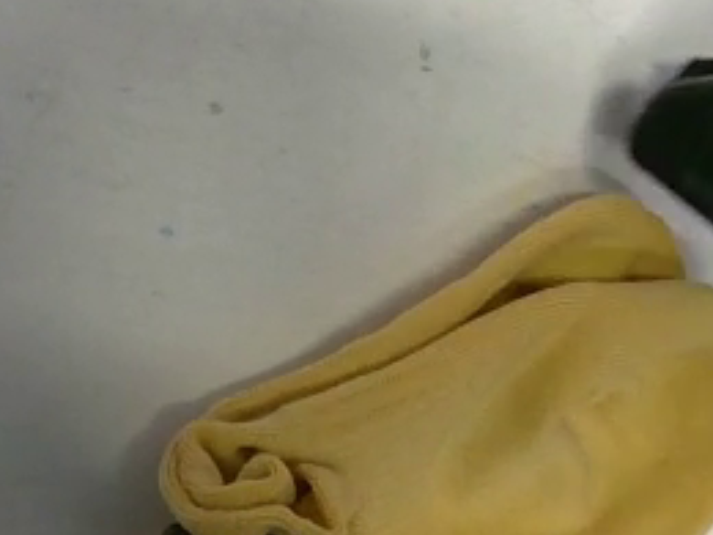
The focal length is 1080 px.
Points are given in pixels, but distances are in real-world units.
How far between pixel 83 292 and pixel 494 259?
2.70 inches

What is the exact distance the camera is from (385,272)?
0.556 feet

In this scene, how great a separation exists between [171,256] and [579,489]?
83mm

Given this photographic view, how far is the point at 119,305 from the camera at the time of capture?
14.3 centimetres

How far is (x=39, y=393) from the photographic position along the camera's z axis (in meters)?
0.139

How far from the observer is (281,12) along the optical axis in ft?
0.483

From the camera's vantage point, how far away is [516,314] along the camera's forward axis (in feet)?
0.569

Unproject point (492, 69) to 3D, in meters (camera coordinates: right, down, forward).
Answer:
(0.020, -0.030, 0.172)

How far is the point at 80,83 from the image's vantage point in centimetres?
13.3

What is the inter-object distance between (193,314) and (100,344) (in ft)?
0.047

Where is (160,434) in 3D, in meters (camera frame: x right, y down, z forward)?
(-0.028, 0.024, 0.152)

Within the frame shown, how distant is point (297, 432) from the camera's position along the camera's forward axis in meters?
0.152

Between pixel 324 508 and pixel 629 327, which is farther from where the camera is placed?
pixel 629 327

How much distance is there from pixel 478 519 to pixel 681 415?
44 mm

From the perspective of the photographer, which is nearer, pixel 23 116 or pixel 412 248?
pixel 23 116

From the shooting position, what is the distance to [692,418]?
7.57 inches

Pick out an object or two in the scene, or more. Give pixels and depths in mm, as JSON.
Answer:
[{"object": "tan-yellow sock", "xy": [527, 462], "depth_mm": 173}]
